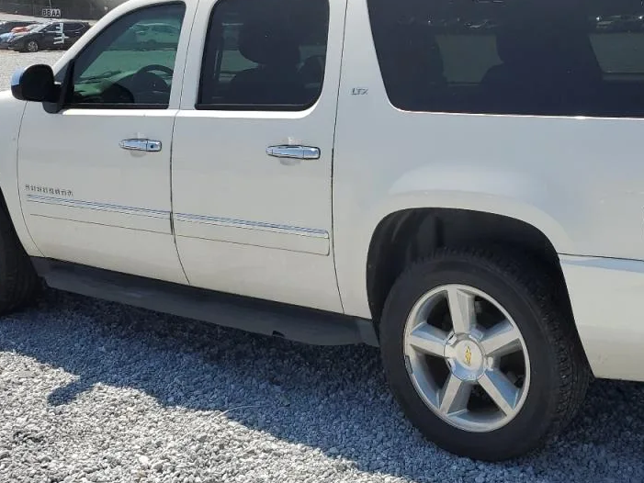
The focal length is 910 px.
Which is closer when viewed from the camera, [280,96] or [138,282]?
[280,96]

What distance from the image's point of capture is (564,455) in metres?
3.63

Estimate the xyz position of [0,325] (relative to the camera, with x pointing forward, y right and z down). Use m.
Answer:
(5.57, -1.86, 0.48)

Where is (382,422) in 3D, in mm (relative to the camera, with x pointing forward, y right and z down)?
(4035, 270, 794)

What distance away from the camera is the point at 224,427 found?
4.08 meters

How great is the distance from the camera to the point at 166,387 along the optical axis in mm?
4549

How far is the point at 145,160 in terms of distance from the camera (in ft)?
14.9

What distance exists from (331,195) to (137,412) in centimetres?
138

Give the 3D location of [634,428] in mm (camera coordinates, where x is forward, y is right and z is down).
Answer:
(3821, 1332, 799)

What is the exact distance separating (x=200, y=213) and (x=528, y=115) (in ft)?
5.63

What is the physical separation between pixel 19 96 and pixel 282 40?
65.1 inches

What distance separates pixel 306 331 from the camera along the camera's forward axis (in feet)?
13.3

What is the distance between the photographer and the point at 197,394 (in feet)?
14.6

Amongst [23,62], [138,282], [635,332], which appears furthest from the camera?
[23,62]

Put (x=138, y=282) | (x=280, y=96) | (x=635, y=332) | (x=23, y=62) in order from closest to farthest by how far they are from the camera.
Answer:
(x=635, y=332) → (x=280, y=96) → (x=138, y=282) → (x=23, y=62)

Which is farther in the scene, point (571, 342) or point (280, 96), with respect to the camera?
point (280, 96)

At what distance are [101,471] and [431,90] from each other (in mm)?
1991

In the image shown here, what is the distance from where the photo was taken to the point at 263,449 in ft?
12.6

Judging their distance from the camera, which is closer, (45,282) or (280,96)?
(280,96)

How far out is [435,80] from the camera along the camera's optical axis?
358cm

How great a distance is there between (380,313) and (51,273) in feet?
7.11

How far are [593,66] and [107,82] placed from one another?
2688mm

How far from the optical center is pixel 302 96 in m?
3.96
